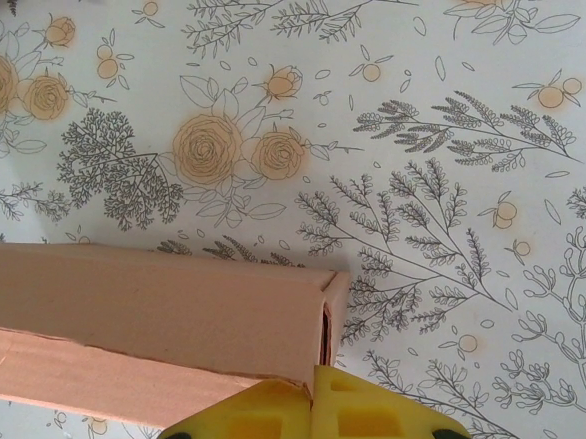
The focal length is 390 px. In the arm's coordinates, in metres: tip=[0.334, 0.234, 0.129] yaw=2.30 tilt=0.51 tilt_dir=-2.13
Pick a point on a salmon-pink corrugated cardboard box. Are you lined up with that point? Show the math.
Salmon-pink corrugated cardboard box: pixel (133, 335)
Going straight down, the gripper lands at: (339, 318)
Error right in the image ≈ -0.040 m
Error up in the image ≈ 0.013 m, after correcting for the viewing angle (in raw pixels, the point is below the landing spot)
Image right, in the arm's axes = (cos(yaw), sin(yaw)) = (cos(2.30), sin(2.30)) = (-0.666, 0.746)
Image up, in the arm's axes = (-sin(yaw), cos(yaw)) = (-0.746, -0.666)
Move = error right × image right + error up × image up = -0.040 × (-0.666, 0.746) + 0.013 × (-0.746, -0.666) = (0.017, -0.038) m
New position = tip + move = (0.334, 0.234) + (0.017, -0.038) = (0.351, 0.196) m
Length of the move = √(0.017² + (-0.038)²) = 0.042 m
Lined up (within 0.02 m)? 0.042 ≥ 0.02, so no
